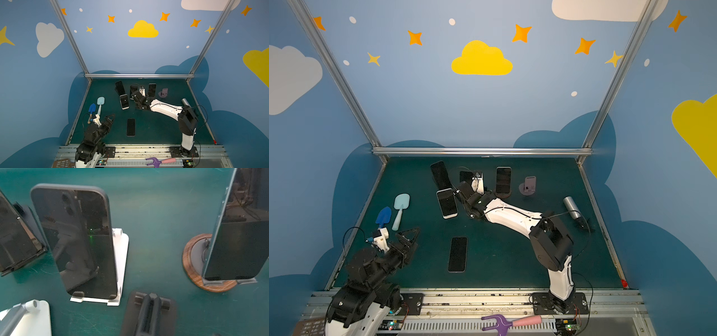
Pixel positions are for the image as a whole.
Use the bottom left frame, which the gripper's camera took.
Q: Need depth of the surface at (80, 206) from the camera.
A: roughly 155 mm
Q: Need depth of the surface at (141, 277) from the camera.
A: roughly 268 mm
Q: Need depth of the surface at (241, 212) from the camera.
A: roughly 152 mm
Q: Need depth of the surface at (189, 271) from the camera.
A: roughly 258 mm
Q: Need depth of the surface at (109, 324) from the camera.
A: roughly 241 mm
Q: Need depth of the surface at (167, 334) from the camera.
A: roughly 224 mm
